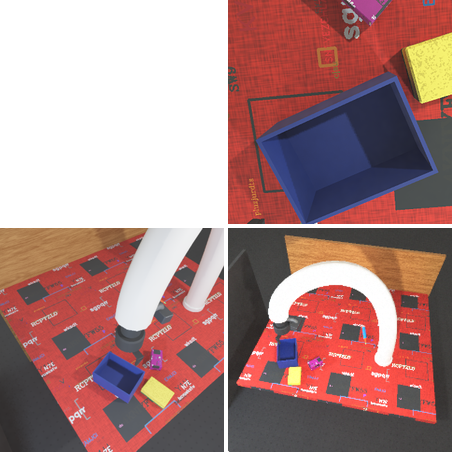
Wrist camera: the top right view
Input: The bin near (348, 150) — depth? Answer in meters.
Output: 0.295 m
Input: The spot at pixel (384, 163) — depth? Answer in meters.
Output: 0.291 m
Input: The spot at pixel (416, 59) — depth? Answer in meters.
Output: 0.244 m
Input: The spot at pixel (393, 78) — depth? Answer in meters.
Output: 0.216 m
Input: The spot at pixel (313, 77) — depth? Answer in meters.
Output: 0.284 m
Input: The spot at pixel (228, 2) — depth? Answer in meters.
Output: 0.274 m
